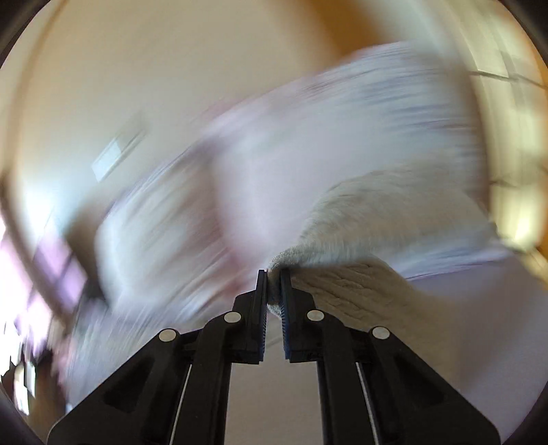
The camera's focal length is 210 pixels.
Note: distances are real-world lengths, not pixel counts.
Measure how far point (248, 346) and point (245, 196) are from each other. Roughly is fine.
237 mm or so.
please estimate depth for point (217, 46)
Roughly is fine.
Around 324 mm.
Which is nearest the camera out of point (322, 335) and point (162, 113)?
Point (322, 335) is nearer the lens.
